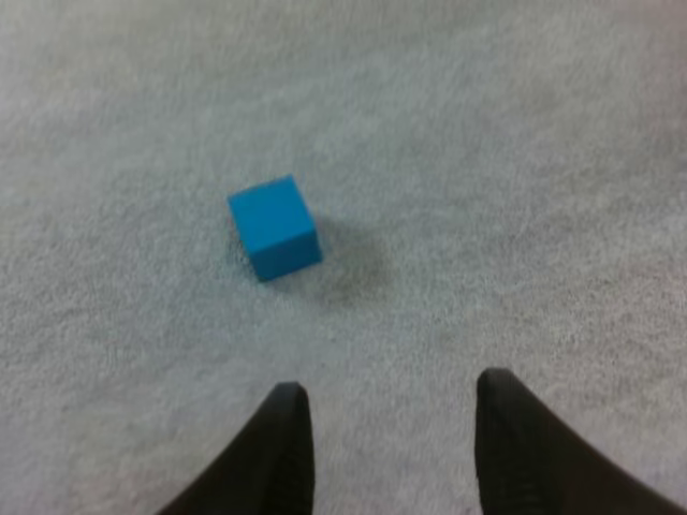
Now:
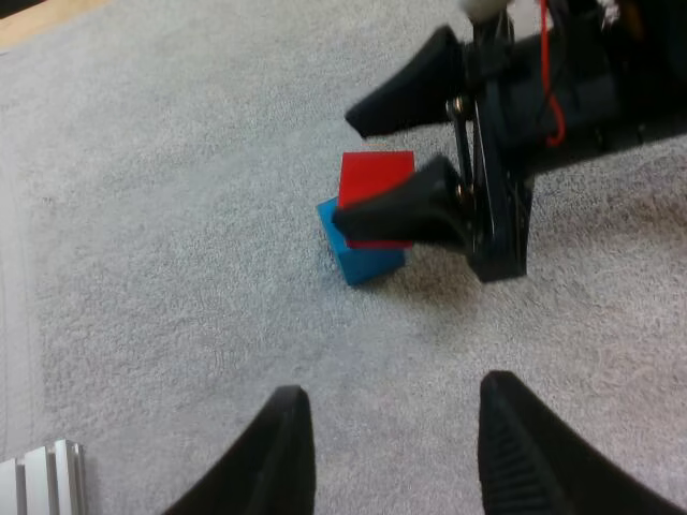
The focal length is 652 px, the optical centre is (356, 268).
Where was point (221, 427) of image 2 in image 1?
[111, 433]
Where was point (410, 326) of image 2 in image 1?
[325, 330]
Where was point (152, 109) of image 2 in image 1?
[45, 68]
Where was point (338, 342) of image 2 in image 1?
[247, 344]
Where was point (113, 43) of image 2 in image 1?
out of view
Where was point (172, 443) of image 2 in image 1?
[54, 450]
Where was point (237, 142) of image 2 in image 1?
[142, 113]
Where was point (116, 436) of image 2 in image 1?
out of view
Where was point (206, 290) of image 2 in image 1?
[99, 278]
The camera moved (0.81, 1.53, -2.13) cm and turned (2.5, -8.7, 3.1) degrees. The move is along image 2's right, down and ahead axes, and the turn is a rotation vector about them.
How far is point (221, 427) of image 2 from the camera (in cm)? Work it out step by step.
Match in image 1: (111, 433)
Lens distortion: small
Corrected for the turn = (111, 433) rotated by (-2.5, 8.7, -3.1) degrees = (226, 466)
Parallax in y = 466 - 427 = 39 px
Pixels from centre = 466 - 268 = 198 px
Depth = (focal length * move down - pixels from centre * move ahead) / parallax = (652 * 1.53 - 198 * (-2.13)) / 39 = (997.56 - (-421.74)) / 39 = 1419.3 / 39 = 36.4 cm
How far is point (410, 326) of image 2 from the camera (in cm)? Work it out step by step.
Match in image 1: (325, 330)
Lens distortion: small
Corrected for the turn = (325, 330) rotated by (-2.5, 8.7, -3.1) degrees = (429, 358)
Parallax in y = 358 - 326 = 32 px
Pixels from centre = 358 - 268 = 90 px
Depth = (focal length * move down - pixels from centre * move ahead) / parallax = (652 * 1.53 - 90 * (-2.13)) / 32 = (997.56 - (-191.7)) / 32 = 1189.26 / 32 = 37.2 cm
